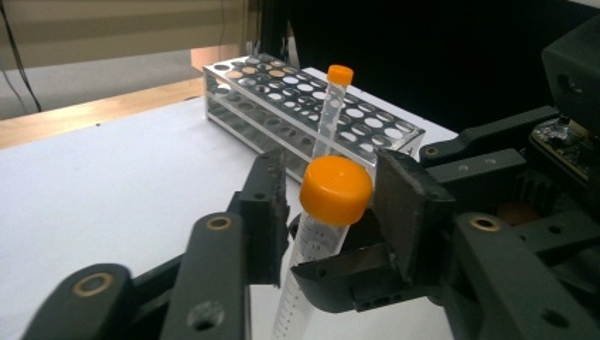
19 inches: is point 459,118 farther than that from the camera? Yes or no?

Yes.

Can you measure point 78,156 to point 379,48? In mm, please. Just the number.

1080

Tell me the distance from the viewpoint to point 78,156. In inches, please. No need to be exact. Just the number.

12

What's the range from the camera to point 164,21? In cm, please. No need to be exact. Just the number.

141

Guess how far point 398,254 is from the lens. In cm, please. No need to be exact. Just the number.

9

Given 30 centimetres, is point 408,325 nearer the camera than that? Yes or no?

Yes.

